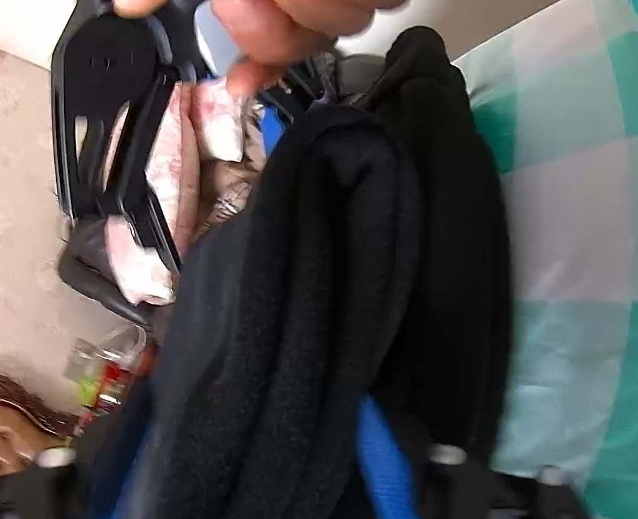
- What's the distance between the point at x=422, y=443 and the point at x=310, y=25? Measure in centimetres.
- Between the point at x=422, y=443 and the point at x=310, y=25, the distance is 10.5 cm.
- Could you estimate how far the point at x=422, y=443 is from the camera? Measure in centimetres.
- The picture puts the point at x=422, y=443 at a depth of 8.1 cm.
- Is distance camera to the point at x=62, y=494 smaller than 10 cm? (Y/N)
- Y
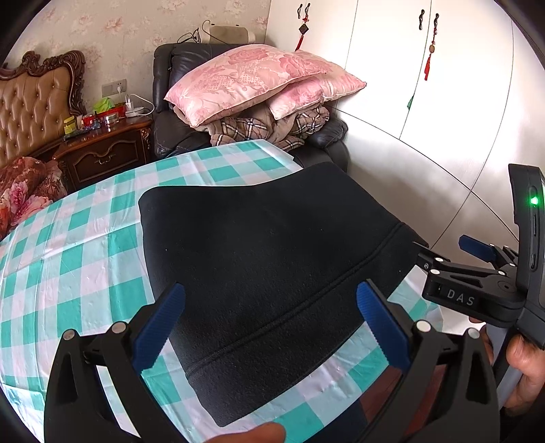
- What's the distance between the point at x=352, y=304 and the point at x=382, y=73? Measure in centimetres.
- Between the point at x=352, y=304 and the point at x=382, y=73, the distance is 100.9 cm.
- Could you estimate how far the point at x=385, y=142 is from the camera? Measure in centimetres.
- The picture puts the point at x=385, y=142 at a depth of 83.1 cm.
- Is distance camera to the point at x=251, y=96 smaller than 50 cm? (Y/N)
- N
